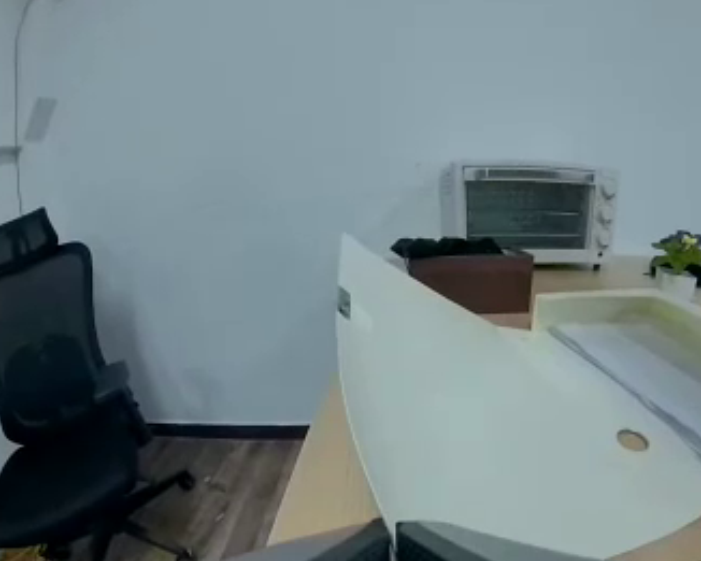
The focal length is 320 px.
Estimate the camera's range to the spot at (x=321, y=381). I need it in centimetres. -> Around 122.9cm.
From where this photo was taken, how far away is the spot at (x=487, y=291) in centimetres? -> About 49.3cm from the camera.
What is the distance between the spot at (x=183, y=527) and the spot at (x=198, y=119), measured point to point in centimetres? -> Estimated: 143.5cm.
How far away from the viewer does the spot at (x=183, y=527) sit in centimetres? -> Its depth is about 89.9cm.
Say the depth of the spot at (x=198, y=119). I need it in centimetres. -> The spot at (x=198, y=119) sits about 106.6cm away.
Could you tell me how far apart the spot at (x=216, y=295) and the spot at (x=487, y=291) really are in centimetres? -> Around 102.1cm, point to point.
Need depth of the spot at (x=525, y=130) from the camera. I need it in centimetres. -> The depth is 91.7cm.
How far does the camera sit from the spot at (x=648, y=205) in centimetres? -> Maybe 87.8cm.
